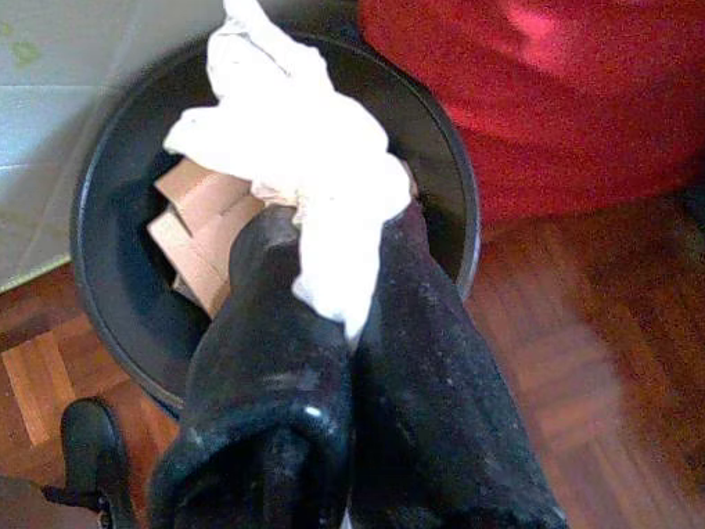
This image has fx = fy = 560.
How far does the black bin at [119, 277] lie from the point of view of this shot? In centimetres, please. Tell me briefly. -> Roughly 42.4 centimetres from the viewpoint.
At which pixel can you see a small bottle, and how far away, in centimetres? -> I can't find the small bottle in this picture.
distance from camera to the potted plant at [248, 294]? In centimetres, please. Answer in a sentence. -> No potted plant in view, so I can't say.
